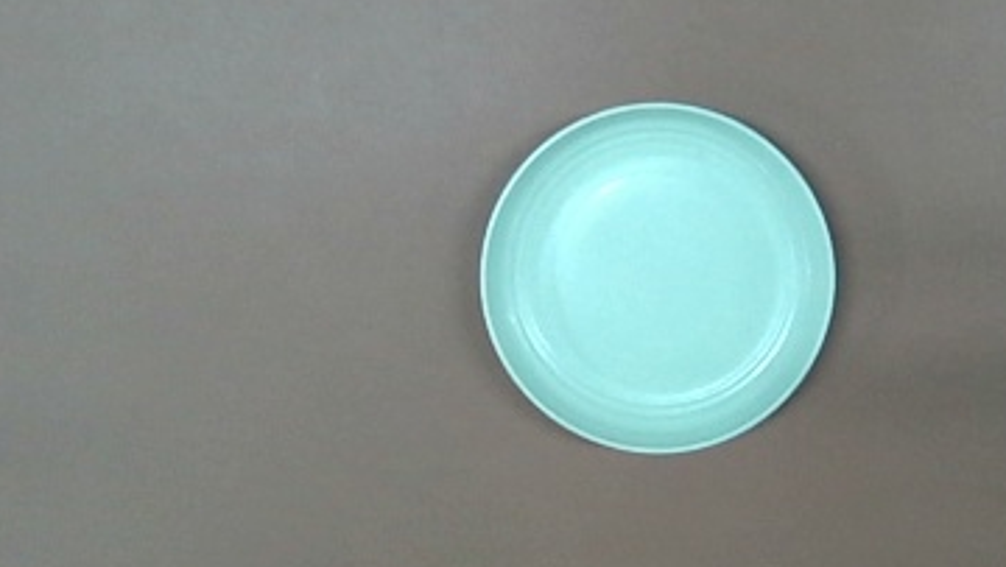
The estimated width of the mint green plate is 19.9 centimetres.
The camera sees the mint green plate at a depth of 63.1 centimetres.
